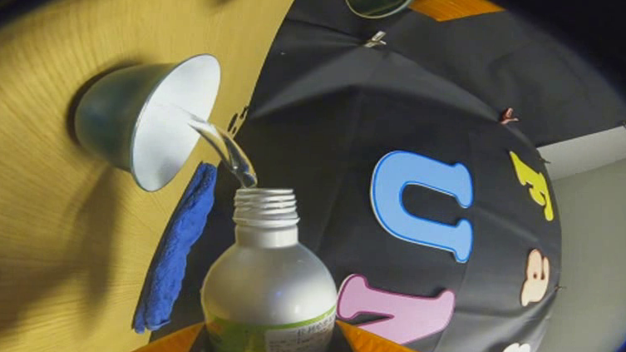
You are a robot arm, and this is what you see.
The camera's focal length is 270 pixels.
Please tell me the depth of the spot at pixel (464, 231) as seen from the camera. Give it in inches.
Approximately 21.0 inches.
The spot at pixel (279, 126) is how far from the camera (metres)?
It's about 0.519 metres away.
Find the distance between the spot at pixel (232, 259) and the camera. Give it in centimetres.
9.4 centimetres, roughly.
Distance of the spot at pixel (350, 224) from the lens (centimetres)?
About 50.7 centimetres from the camera.
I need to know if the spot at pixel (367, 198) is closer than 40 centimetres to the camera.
No.
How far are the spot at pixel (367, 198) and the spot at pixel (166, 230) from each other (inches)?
Best guess: 14.6 inches.
